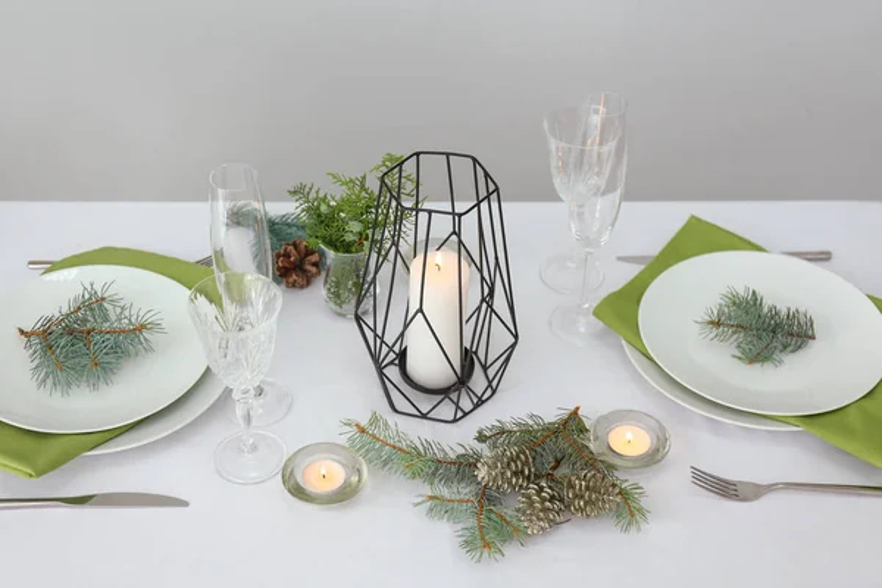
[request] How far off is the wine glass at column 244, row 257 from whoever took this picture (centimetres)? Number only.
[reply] 120.0
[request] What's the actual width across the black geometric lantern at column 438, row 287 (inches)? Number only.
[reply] 5.3
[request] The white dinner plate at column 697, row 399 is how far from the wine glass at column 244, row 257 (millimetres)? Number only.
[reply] 425
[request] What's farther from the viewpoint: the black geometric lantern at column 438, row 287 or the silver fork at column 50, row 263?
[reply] silver fork
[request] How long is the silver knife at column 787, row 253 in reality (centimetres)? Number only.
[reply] 22.6
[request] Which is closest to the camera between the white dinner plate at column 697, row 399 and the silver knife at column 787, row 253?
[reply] white dinner plate
